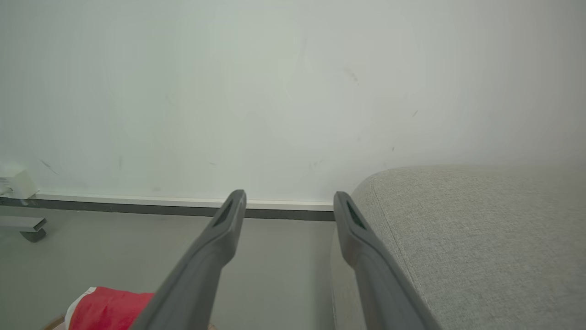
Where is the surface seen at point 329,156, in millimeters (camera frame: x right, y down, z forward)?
(99, -68, 599)

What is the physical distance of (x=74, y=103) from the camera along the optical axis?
0.556m

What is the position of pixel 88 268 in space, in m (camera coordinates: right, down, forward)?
(-0.549, 0.233, 0.576)

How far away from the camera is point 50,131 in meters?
0.604

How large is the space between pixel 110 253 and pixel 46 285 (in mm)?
155

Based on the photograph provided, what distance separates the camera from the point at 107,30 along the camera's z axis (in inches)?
18.13

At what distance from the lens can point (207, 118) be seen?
561mm

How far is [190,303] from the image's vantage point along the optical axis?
0.059m

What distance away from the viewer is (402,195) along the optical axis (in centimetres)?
28.3

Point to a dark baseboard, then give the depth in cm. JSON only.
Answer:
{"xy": [137, 209], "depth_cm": 74.5}

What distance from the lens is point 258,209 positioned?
709mm

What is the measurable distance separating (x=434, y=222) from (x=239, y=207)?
0.736 ft

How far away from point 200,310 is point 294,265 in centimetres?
56.0

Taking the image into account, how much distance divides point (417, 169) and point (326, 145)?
0.916 ft

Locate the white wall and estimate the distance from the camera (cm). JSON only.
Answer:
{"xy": [293, 91], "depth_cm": 51.3}

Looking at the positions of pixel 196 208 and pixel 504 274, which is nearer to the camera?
pixel 504 274

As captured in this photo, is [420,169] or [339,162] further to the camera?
[339,162]

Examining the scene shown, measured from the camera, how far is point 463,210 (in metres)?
0.237

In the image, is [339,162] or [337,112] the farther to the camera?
[339,162]
